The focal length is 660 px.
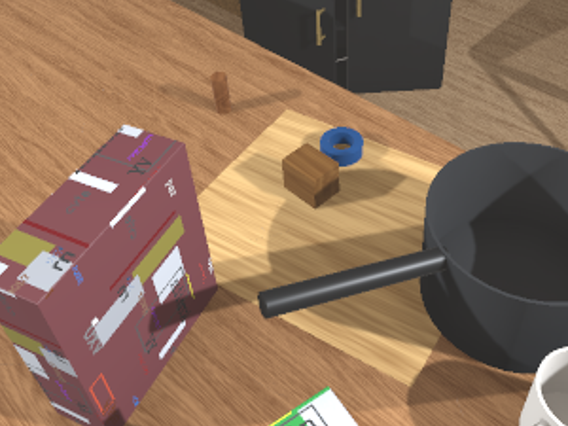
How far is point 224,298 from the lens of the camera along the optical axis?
700 millimetres

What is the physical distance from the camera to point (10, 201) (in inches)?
32.24

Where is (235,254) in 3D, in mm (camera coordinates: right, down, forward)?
(-52, 45, 738)

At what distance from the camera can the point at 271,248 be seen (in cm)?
73.9

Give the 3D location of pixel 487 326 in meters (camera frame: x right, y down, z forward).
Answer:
(0.181, 0.100, 0.582)

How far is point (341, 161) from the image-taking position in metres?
0.814

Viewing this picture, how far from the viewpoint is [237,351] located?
0.657 m

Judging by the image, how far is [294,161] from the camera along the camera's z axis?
765 millimetres

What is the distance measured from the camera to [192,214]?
0.606 metres

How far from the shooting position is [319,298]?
532 millimetres

